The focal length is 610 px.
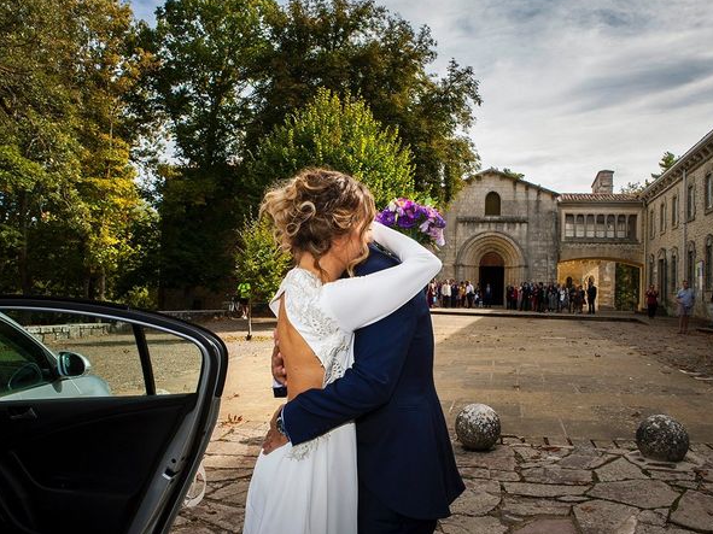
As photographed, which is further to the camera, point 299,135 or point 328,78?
point 328,78

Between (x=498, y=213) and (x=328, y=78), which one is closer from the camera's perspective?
(x=328, y=78)

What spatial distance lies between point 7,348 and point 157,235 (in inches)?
1130

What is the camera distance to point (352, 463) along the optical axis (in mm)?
1923

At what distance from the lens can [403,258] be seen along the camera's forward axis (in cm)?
199

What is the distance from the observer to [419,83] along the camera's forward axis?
29808 millimetres

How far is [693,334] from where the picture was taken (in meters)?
20.6

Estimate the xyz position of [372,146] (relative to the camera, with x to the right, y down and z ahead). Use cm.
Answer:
(56, -431, 2171)

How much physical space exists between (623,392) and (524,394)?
1418mm

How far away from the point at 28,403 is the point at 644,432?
185 inches

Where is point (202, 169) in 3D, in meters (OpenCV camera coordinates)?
(-7.99, -5.06, 31.52)

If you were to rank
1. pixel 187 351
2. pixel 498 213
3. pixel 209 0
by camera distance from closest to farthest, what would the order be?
pixel 187 351 < pixel 209 0 < pixel 498 213

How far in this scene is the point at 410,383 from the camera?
1.95 meters

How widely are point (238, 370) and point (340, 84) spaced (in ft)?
63.5

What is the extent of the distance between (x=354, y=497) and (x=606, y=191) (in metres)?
53.9

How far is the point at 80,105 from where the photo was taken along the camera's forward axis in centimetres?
1759

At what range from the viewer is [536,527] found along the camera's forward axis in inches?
150

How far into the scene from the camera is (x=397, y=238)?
2061 millimetres

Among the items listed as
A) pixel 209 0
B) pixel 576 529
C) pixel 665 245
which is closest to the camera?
pixel 576 529

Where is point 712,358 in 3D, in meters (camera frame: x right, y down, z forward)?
(7.59, 1.95, 12.99)

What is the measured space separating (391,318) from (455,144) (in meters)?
30.1

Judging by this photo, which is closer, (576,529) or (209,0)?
(576,529)

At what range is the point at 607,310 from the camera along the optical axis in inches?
1707
